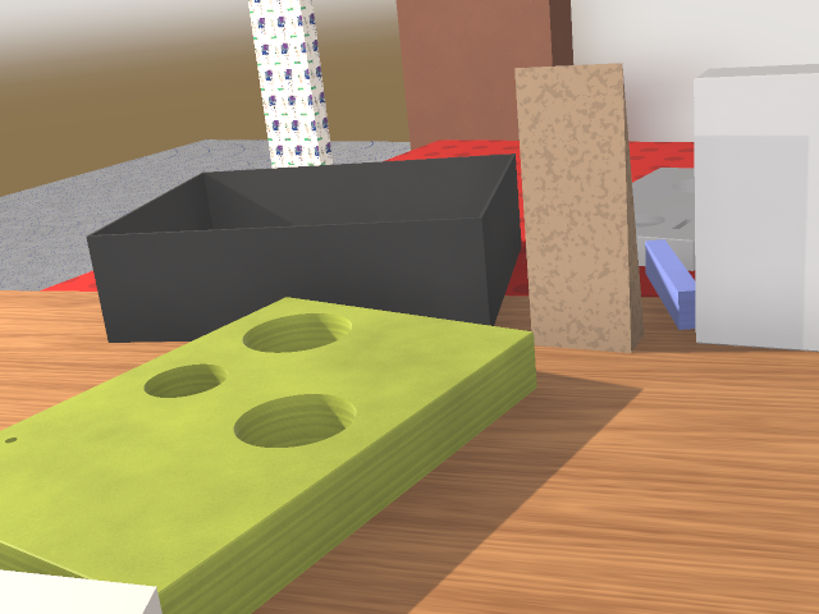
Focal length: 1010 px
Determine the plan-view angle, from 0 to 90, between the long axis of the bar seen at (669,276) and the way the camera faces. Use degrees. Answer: 5
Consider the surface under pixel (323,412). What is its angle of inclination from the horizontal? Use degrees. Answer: 90
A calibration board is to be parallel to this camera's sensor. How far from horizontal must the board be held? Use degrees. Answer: 71
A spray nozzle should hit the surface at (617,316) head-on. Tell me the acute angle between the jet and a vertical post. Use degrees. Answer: 90
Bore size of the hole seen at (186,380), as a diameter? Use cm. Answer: 4
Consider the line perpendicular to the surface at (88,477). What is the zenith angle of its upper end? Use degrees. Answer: 0
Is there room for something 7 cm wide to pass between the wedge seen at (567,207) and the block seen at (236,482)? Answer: no
